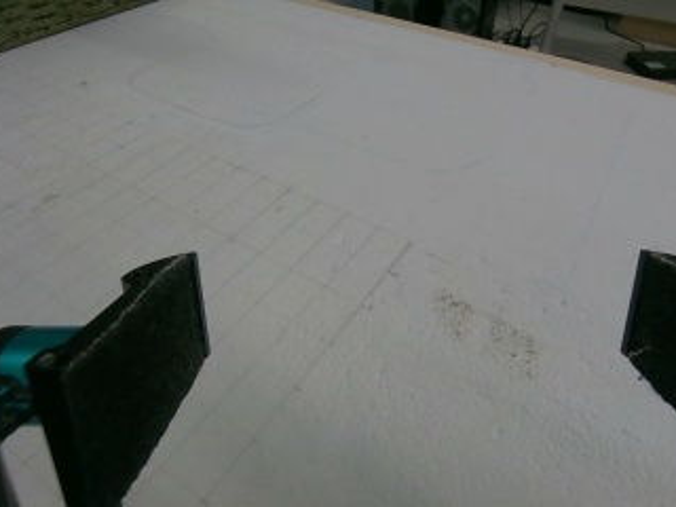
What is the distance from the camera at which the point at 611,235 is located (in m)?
0.232

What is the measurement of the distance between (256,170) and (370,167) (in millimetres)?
68

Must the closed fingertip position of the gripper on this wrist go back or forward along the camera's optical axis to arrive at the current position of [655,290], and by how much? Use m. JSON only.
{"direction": "back", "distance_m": 0.032}

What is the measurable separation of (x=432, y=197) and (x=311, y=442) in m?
0.150

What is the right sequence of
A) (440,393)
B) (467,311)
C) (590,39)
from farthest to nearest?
(590,39), (467,311), (440,393)

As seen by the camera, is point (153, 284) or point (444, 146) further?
point (444, 146)

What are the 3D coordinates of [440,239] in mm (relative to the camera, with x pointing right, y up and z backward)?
(53, 7, -233)

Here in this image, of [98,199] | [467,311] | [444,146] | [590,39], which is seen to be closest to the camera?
[467,311]

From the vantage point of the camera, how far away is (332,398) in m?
0.174

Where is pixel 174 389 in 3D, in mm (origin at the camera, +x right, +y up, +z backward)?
(-27, -23, -79)

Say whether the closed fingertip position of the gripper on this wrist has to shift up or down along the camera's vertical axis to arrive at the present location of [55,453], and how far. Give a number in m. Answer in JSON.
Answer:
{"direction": "down", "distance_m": 0.018}

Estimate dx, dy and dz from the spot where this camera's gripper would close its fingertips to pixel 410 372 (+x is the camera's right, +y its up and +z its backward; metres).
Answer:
(0.013, -0.041, -0.068)

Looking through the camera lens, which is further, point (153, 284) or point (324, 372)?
point (324, 372)

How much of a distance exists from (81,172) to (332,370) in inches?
7.92

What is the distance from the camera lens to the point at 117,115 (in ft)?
1.071

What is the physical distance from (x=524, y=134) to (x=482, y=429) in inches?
8.41

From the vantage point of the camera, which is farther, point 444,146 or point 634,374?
point 444,146

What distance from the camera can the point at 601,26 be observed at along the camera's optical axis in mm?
2183

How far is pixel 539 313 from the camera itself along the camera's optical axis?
198 mm

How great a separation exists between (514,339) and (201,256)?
0.490 ft

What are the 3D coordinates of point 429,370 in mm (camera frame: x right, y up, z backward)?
(37, -46, -180)

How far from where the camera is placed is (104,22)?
454mm

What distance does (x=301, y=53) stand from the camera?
0.399m

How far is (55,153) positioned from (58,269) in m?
0.108

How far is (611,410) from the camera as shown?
0.166m

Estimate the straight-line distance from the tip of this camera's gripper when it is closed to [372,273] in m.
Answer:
0.106

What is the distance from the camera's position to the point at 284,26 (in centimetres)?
44.5
